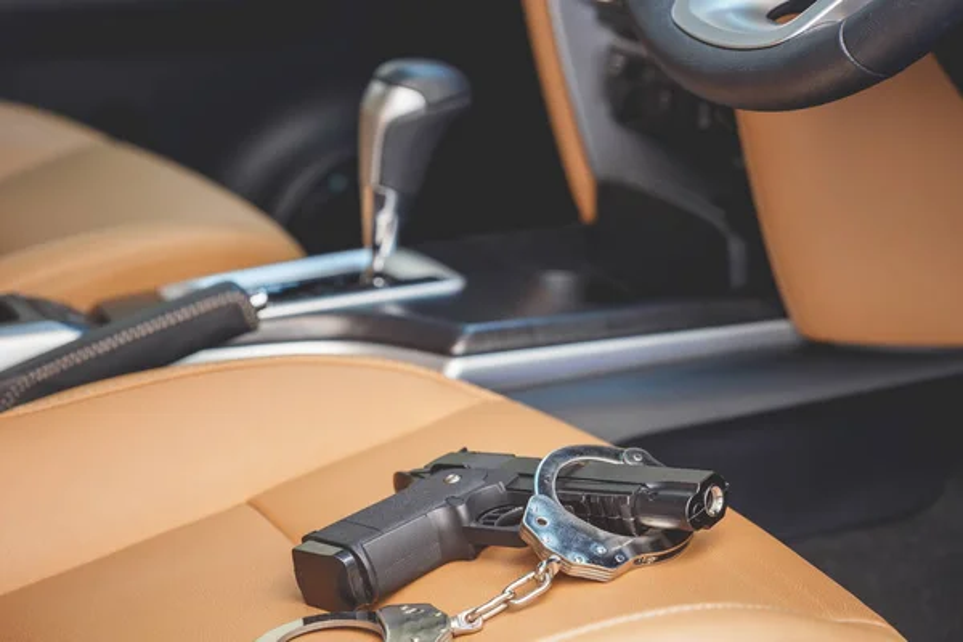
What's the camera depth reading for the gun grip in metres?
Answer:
1.06 m.
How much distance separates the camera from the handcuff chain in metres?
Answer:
1.04 m.
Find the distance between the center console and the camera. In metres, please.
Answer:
1.49 m.
